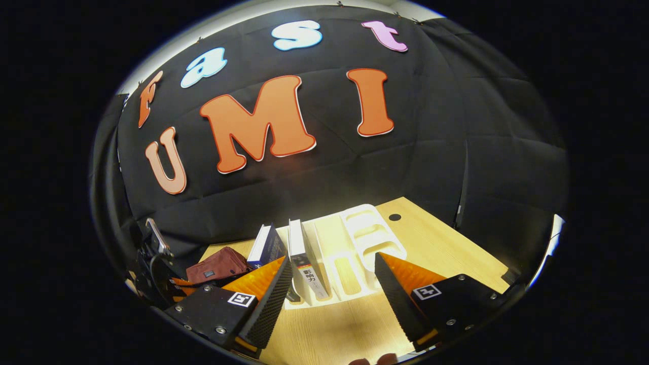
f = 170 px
Operator: What's the camera depth reading for the spot at (414, 211)? Roughly is fine.
Robot: 61 centimetres
Operator: What's the z-distance of the spot at (279, 110) from the camera? Roughly is fine.
Robot: 43 centimetres
Operator: How far does the camera sit from the spot at (336, 276)? Roughly is fine.
Robot: 42 centimetres
Operator: Depth comparison between the spot at (454, 159) and the spot at (296, 114): which is farther?
Robot: the spot at (454, 159)
